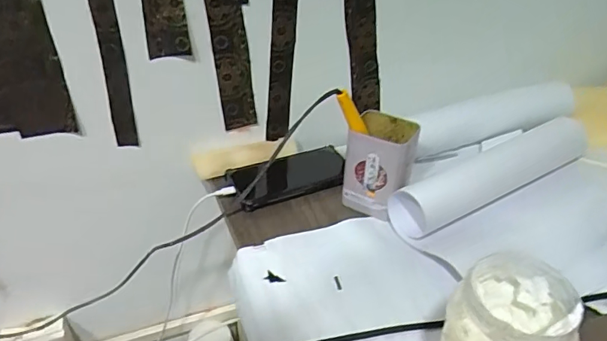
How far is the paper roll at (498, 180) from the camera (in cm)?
62.6
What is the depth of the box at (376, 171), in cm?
59.3
